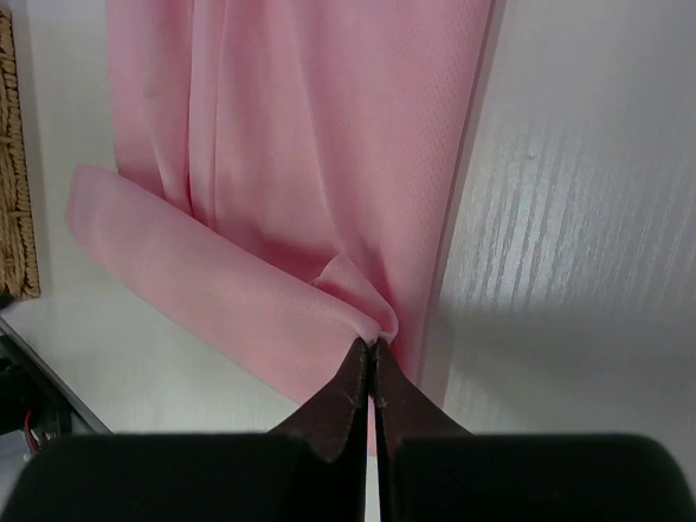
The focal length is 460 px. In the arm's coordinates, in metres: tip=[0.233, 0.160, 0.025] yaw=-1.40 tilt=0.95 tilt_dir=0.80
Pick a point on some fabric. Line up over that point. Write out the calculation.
Fabric: pixel (272, 210)
Spot straight below the gripper: (406, 337)
Error right in the image ≈ -0.069 m
Error up in the image ≈ 0.045 m
Image right, in the arm's axes = (cos(yaw), sin(yaw)) = (cos(-1.40), sin(-1.40)) = (0.170, -0.985)
Image up, in the arm's axes = (-sin(yaw), cos(yaw)) = (0.985, 0.170)
Move = error right × image right + error up × image up = -0.069 × (0.170, -0.985) + 0.045 × (0.985, 0.170) = (0.033, 0.076) m
New position = tip + move = (0.233, 0.160) + (0.033, 0.076) = (0.266, 0.236) m
Length of the move = √(0.033² + 0.076²) = 0.083 m
Lined up to begin with (within 0.02 m)? 0.083 ≥ 0.02, so no
